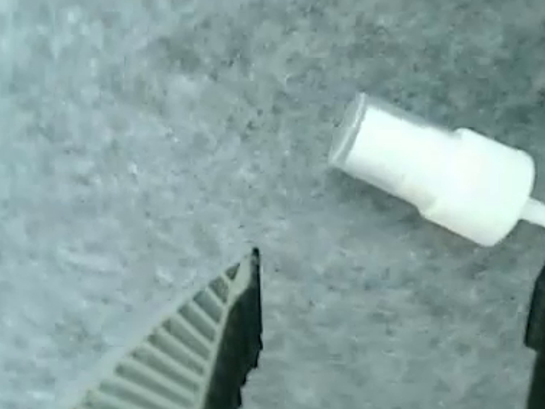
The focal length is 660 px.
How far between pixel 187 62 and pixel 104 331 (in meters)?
0.080

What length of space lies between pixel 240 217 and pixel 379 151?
41 mm

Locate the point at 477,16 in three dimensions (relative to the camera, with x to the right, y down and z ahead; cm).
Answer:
(4.3, -4.0, 13.6)

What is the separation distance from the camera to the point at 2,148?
15.9 cm

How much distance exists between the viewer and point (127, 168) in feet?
0.513

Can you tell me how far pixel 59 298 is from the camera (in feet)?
0.589

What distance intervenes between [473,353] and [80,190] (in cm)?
10.7

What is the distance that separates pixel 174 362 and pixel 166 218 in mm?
64

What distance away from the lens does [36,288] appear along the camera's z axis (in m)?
0.178

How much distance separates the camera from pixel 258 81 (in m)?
0.146

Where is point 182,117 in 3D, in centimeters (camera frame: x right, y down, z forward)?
(-2.0, -2.0, 15.1)

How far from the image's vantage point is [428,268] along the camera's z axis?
159mm

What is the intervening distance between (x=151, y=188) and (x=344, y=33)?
5.8 centimetres

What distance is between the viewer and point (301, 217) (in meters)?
0.157

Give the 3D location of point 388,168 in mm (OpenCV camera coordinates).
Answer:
(24, -8, 136)

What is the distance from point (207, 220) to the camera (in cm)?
16.0

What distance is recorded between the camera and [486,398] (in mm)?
177

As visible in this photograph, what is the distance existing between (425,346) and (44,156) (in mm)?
106
